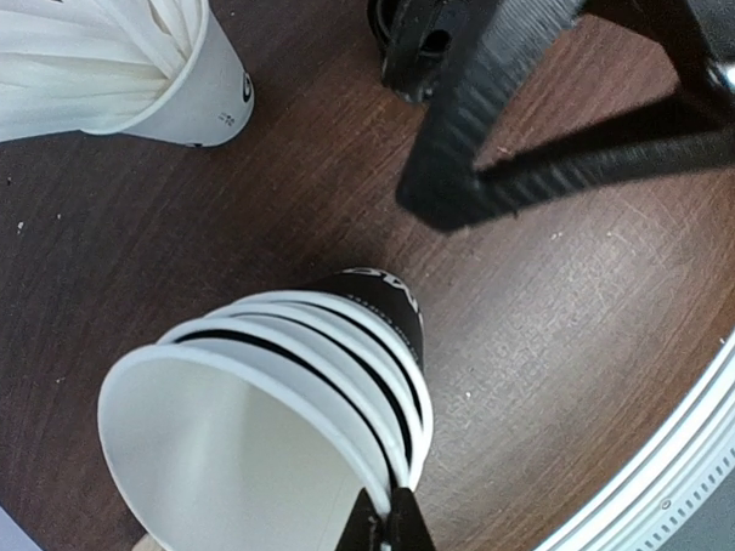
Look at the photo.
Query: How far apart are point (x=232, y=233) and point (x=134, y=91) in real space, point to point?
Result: roughly 0.123 m
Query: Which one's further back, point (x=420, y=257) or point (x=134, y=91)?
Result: point (x=420, y=257)
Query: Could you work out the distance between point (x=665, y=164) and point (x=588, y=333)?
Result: roughly 0.231 m
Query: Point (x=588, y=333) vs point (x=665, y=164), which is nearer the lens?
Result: point (x=665, y=164)
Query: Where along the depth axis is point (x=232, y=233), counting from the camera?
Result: roughly 0.264 m
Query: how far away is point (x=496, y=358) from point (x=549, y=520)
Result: roughly 0.159 m
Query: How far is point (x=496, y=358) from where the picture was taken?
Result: roughly 0.261 m
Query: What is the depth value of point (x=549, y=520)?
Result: roughly 0.272 m
